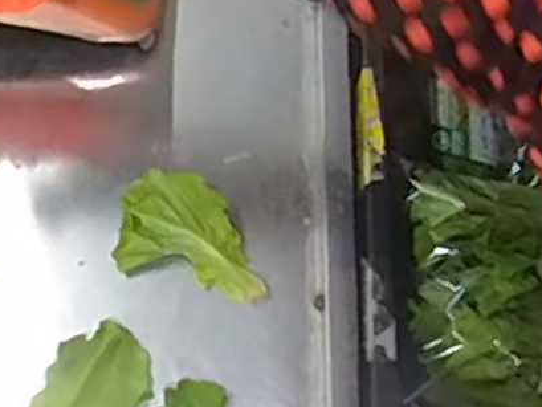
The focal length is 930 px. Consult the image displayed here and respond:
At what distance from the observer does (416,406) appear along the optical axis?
570 millimetres

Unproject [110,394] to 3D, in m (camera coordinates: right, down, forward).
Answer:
(-0.097, 0.116, 0.555)

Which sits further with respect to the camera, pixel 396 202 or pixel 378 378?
pixel 396 202

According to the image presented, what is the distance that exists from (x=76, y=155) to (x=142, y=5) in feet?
0.347

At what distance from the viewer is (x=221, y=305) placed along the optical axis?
0.586m

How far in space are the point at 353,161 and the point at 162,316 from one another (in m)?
0.156

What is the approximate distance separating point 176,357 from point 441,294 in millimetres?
170

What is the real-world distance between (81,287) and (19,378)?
69 millimetres

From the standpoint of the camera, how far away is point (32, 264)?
0.584 metres

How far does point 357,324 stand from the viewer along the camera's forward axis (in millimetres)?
570

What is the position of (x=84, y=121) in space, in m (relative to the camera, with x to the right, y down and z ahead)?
(-0.125, -0.054, 0.619)

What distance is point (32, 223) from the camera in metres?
0.592

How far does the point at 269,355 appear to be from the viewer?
1.902 ft

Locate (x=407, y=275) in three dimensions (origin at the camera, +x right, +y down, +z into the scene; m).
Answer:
(0.087, 0.046, 0.598)

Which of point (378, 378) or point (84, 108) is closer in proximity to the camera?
point (378, 378)

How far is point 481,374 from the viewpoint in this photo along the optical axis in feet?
1.885

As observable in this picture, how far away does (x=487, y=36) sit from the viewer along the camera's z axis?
1.213 feet

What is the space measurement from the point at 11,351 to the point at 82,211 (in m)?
0.100

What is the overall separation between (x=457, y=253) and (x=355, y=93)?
12.1 centimetres

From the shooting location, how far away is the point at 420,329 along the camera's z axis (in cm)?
58.4
